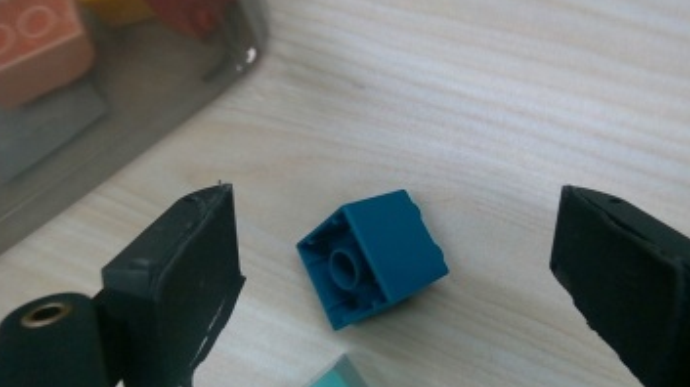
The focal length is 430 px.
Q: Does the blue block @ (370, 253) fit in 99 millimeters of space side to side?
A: Yep
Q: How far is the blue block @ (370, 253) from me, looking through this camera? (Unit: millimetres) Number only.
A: 123
